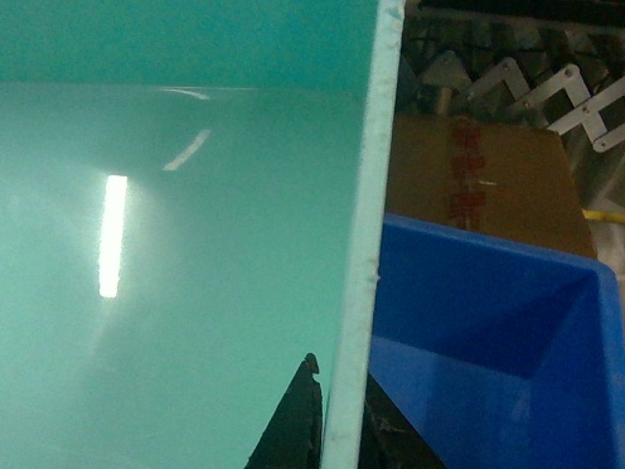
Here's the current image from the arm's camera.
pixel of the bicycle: not in view
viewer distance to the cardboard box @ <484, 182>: 91.3 centimeters
